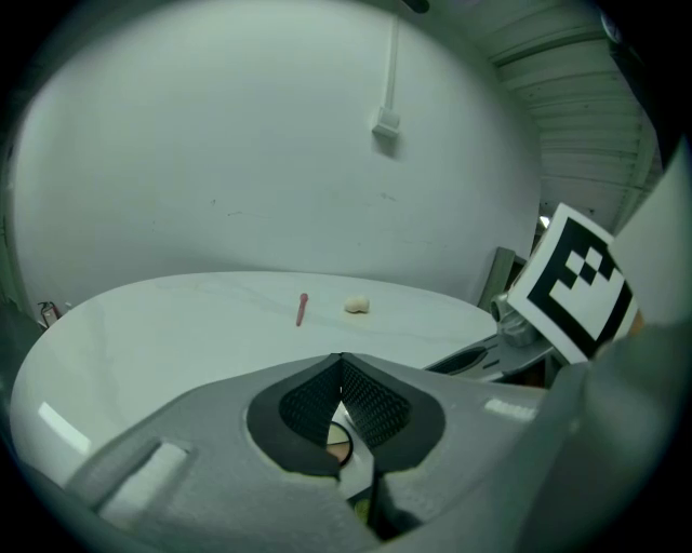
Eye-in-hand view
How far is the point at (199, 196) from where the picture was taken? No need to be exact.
About 39 centimeters
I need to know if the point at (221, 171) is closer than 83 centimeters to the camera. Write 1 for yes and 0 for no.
1
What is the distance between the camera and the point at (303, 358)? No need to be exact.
About 23 centimeters
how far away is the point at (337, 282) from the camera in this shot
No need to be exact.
About 54 centimeters
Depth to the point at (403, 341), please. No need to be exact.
About 30 centimeters
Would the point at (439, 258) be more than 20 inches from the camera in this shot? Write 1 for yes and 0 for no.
1
